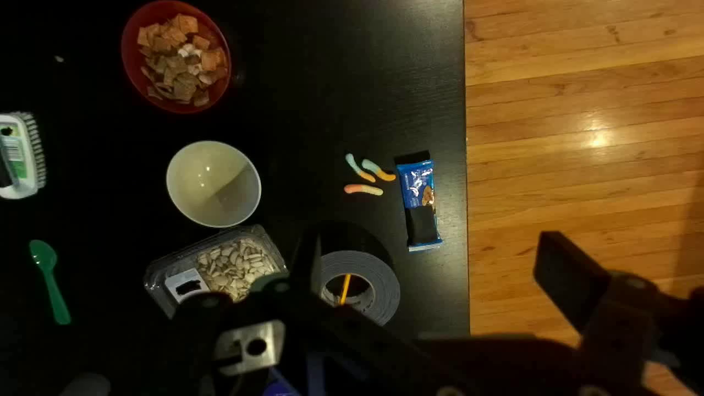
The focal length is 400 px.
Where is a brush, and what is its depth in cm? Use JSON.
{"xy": [21, 157], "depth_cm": 50.9}
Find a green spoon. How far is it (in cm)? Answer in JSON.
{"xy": [49, 280], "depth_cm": 61.8}
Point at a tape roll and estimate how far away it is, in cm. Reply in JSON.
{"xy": [379, 280], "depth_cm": 57.7}
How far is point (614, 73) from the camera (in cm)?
127.2
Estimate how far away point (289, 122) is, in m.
0.53
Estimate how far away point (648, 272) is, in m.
1.58
